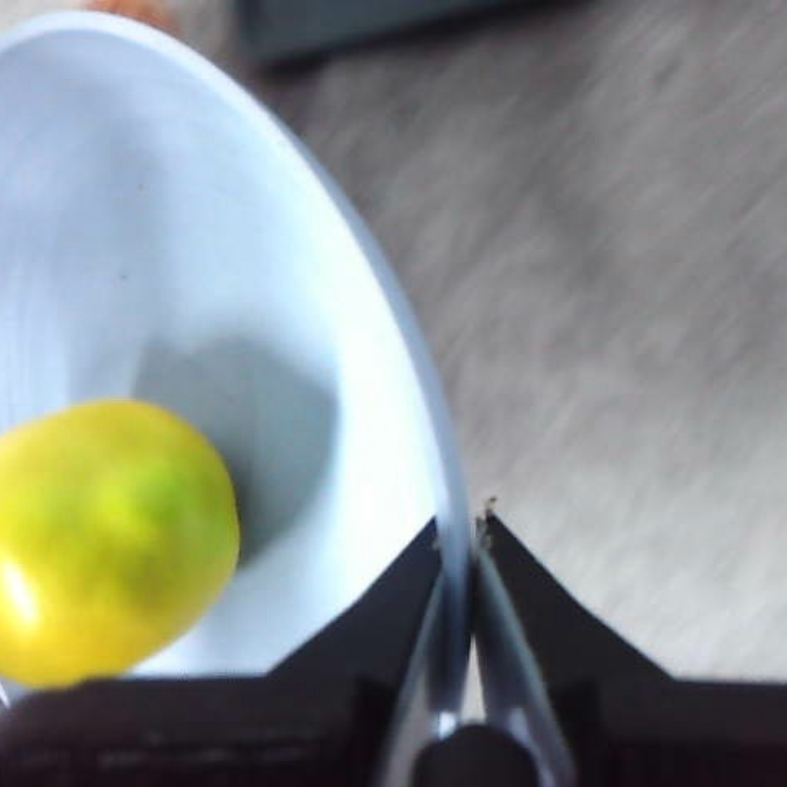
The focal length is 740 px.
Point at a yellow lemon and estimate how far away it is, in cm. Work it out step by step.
Position in the image: (84, 536)
Edges: (37, 419), (127, 666)
Size in the image = sqrt((127 - 37)^2 + (666 - 419)^2) = 263 px
Actual size: about 5.9 cm
Depth = focal length * actual size / size in the image = 740 * 5.9 / 263 = 16.6 cm
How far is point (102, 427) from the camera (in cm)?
17.1
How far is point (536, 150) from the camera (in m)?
0.248
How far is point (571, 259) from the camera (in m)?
0.243
